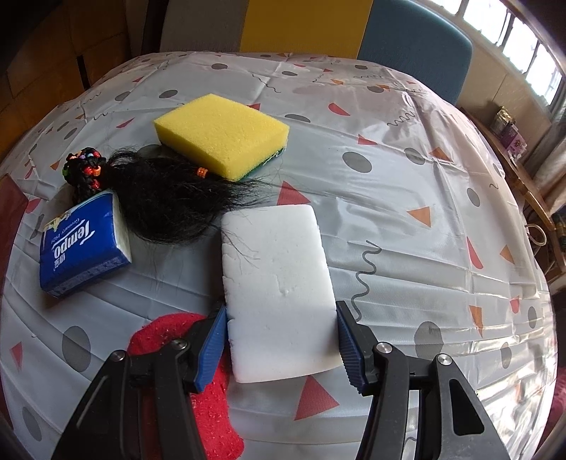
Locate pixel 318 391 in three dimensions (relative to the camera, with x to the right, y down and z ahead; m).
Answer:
(0.021, 0.080, 0.100)

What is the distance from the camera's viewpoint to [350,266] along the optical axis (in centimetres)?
13.8

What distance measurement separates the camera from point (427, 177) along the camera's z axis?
19.9 cm

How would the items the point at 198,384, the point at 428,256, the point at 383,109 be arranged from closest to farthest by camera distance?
the point at 198,384 < the point at 428,256 < the point at 383,109

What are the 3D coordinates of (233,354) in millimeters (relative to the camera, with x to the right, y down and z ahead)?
(-23, 52, 95)

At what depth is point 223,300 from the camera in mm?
113

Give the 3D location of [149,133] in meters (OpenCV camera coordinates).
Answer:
(-0.141, -0.121, 0.178)

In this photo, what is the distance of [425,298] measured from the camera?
13.3cm

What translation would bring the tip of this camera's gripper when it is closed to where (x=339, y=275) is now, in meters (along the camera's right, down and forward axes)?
(0.036, -0.018, 0.005)

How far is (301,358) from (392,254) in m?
0.101

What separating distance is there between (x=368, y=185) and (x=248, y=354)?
6.41 inches

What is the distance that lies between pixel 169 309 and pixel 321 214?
4.69 inches

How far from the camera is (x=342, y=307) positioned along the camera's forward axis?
0.347 feet

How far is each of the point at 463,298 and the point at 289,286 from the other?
16.0 cm

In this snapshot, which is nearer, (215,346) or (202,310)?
(215,346)

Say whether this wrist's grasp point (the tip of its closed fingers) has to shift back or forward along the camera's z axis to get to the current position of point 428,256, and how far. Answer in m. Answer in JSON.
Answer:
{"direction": "forward", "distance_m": 0.021}

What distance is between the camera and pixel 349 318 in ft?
0.316

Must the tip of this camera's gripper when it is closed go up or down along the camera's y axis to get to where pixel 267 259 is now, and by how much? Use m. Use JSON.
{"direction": "up", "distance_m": 0.030}

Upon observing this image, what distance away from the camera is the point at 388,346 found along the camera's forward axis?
0.237ft

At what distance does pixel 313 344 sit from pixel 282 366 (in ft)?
0.061

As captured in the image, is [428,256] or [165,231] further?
[428,256]

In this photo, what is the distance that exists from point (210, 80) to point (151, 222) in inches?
11.93

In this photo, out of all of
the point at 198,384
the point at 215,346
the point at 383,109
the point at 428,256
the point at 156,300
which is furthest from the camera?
the point at 383,109

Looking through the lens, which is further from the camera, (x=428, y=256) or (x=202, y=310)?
(x=428, y=256)

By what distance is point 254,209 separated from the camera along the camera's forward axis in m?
0.129

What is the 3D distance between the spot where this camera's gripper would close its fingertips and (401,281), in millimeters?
86

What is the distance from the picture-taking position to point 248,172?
154 mm
